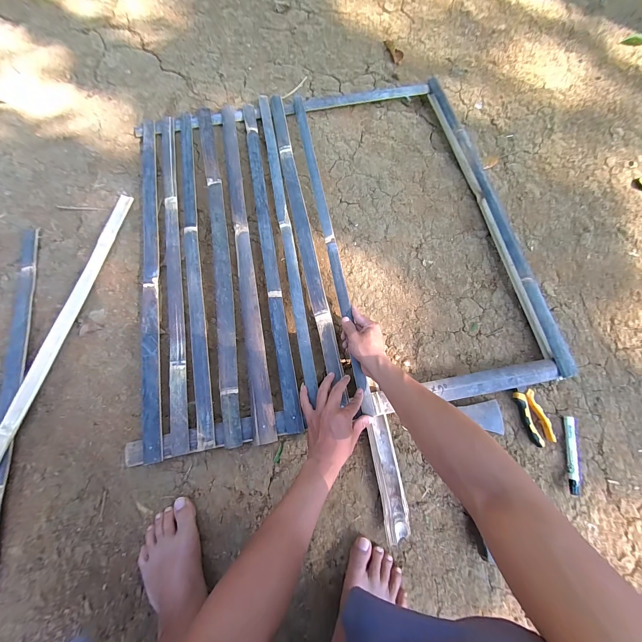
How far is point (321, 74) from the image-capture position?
89.0cm

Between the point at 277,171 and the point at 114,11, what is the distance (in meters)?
0.954

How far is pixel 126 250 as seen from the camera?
0.674 meters

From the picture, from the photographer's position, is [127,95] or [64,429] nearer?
[64,429]

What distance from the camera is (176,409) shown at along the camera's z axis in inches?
20.82

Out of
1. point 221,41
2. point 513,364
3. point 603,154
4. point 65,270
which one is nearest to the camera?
point 513,364

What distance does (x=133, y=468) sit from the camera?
0.523 meters

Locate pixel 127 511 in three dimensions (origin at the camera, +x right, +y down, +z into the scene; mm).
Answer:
(-358, 353, 504)

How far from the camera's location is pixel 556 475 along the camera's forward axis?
530 mm

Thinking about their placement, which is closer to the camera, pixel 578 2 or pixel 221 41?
pixel 221 41

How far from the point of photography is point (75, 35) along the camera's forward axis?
90.4 centimetres

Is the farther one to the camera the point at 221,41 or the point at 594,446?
the point at 221,41

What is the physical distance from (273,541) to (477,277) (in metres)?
0.668

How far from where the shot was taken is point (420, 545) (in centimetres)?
49.1

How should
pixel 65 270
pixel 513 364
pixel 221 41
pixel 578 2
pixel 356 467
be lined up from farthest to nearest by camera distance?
pixel 578 2 → pixel 221 41 → pixel 65 270 → pixel 513 364 → pixel 356 467

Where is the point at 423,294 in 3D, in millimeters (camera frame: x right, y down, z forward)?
(246, -64, 653)

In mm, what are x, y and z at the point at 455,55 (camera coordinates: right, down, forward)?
(464, -915, 938)

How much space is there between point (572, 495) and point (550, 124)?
1.015 metres

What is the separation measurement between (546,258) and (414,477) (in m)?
0.631

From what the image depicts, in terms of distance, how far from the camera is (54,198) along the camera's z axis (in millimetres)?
710

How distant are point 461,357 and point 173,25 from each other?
4.553 ft

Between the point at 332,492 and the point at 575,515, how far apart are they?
460 millimetres

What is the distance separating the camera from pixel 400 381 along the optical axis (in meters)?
0.431
